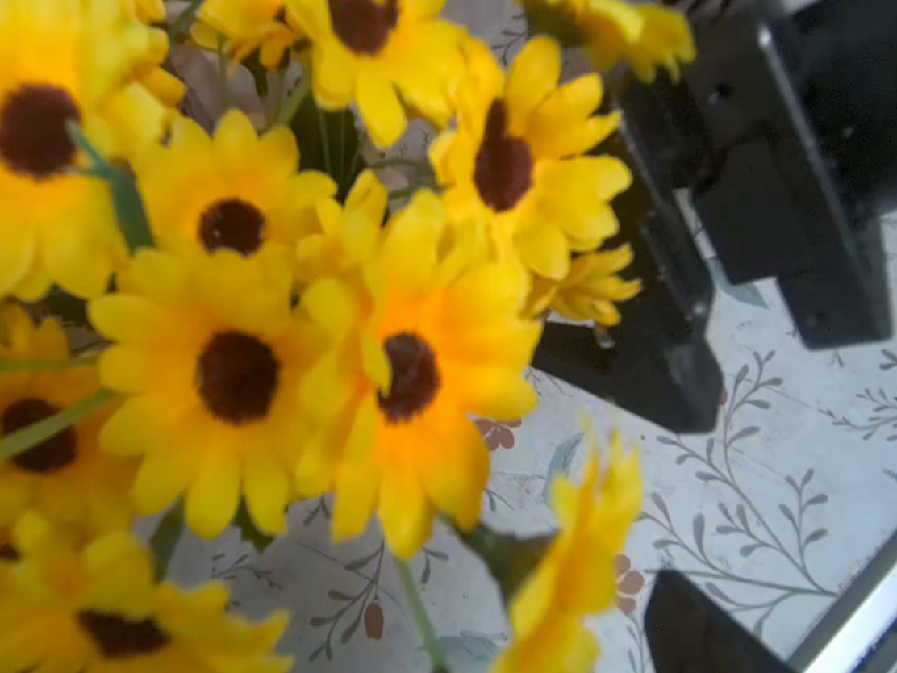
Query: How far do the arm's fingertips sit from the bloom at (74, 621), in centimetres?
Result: 4.8 centimeters
